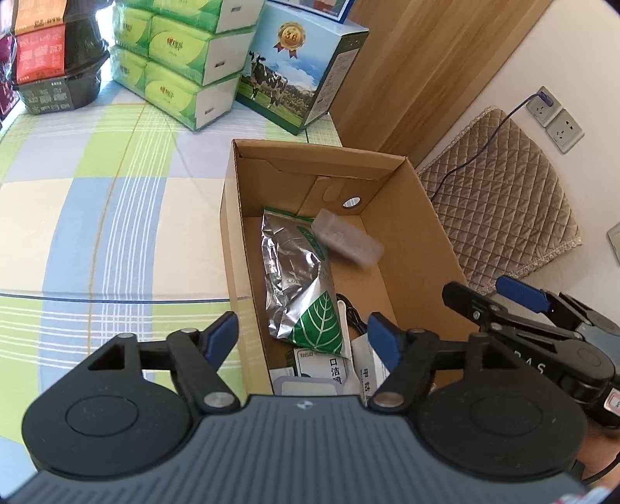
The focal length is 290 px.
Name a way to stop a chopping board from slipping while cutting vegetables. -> Put a damp cloth under it.
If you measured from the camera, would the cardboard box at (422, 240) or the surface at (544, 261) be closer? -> The cardboard box at (422, 240)
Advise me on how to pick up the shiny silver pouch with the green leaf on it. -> Grip it gently so it doesn't tear.
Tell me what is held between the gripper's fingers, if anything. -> Nothing; the gripper is open.
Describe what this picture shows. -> A black gripper with blue fingertips is above an open cardboard box holding a silver pouch and other small items, on a table with a checked cloth, with green-and-white packages and a box with a cow on it behind.
